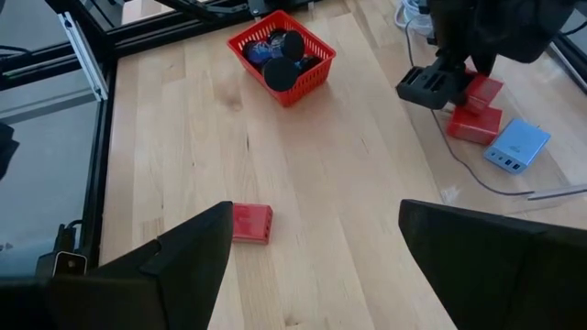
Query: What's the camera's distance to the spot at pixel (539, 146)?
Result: Roughly 14.1 inches
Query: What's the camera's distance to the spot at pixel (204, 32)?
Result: Roughly 23.3 inches
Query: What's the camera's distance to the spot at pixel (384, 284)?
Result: Roughly 13.3 inches
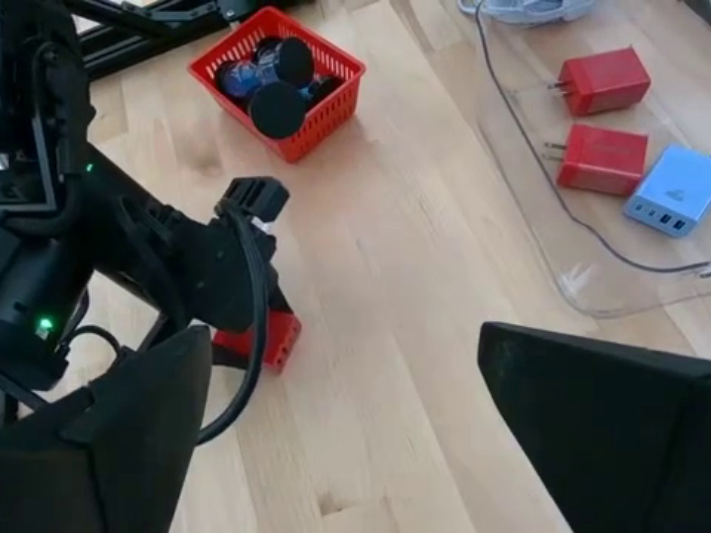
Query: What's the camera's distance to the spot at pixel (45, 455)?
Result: Roughly 2.0 inches
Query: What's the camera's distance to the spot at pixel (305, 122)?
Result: Roughly 16.8 inches
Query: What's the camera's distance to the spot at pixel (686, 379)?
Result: Roughly 2.7 inches
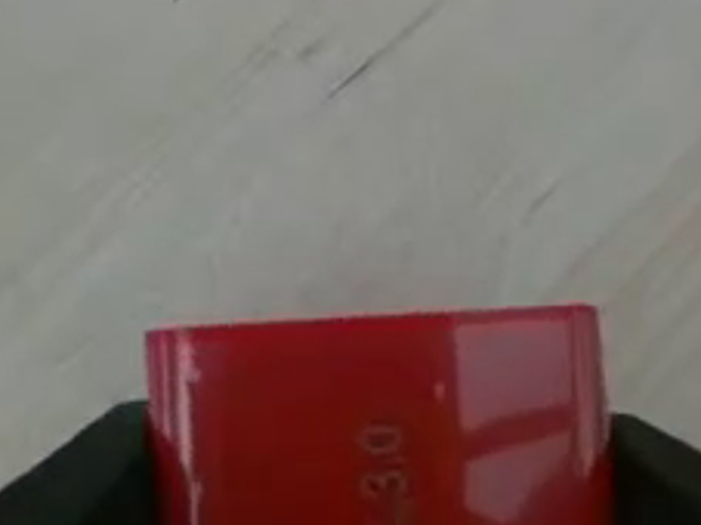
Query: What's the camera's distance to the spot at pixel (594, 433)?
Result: Roughly 3.8 inches
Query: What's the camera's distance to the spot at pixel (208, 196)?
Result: Roughly 4.9 inches
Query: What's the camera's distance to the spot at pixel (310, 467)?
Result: Roughly 3.7 inches
